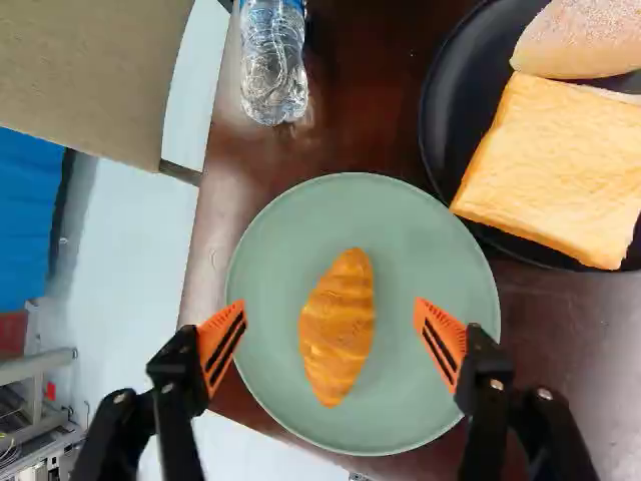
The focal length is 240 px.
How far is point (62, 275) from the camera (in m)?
1.475
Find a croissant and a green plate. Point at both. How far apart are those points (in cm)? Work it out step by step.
Croissant: at (340, 325), depth ≈ 19.9 cm
Green plate: at (421, 225), depth ≈ 20.9 cm
Difference in the image plane ≈ 11.0 cm
Depth difference = 20.9 − 19.9 = 1.0 cm
Distance = √(difference in the image plane² + depth difference²) = √(11.0² + 1.0²) = 11.0 cm
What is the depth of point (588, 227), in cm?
15.5
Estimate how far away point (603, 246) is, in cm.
15.3
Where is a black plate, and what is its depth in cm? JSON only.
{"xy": [443, 150], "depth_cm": 21.2}
